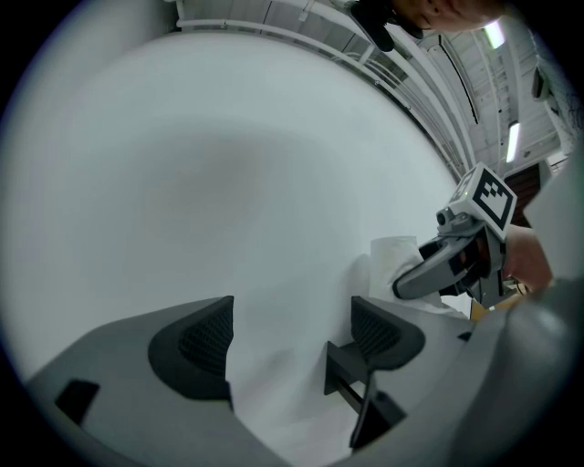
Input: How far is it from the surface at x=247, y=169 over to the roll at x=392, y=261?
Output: about 19.9 cm
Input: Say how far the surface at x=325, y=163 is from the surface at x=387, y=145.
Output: about 31.2 cm
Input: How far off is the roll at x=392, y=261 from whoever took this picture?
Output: about 13.3 cm
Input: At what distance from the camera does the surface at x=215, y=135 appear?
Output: about 14.6 cm
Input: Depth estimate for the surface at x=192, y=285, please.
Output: about 10.6 cm
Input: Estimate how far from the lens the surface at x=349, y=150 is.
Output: about 24.1 cm
